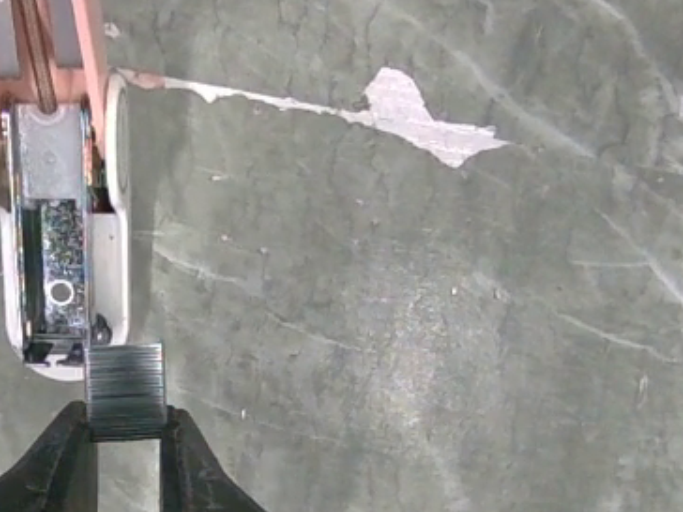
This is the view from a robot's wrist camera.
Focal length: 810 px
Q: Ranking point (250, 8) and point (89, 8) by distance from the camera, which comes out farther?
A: It's point (250, 8).
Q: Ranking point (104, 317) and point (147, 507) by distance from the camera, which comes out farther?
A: It's point (147, 507).
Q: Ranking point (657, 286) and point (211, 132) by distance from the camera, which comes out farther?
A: It's point (657, 286).
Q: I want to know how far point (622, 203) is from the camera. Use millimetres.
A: Roughly 206 mm.
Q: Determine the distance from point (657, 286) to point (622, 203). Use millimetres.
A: Somewhere around 22 mm.
